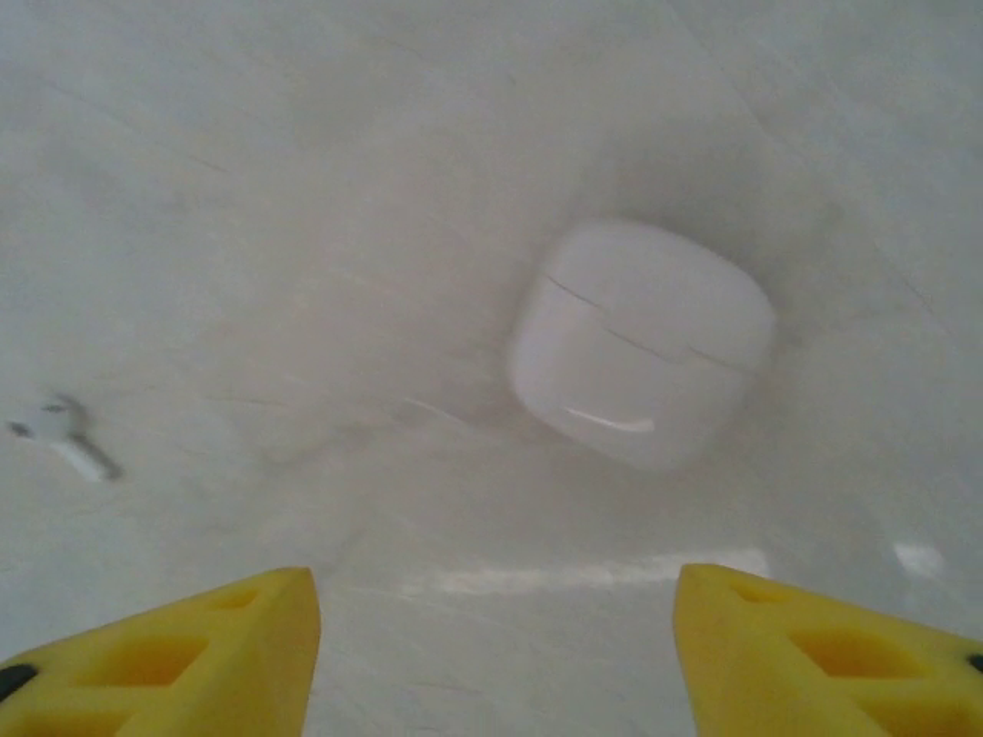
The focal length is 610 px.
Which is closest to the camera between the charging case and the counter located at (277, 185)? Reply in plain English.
In this photo, of the charging case and the counter, the one closer to the camera is the charging case.
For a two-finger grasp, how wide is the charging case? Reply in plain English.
For the charging case, the width is 0.045 m.
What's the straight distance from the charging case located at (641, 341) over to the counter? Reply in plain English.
The distance from the charging case to the counter is 0.097 m.
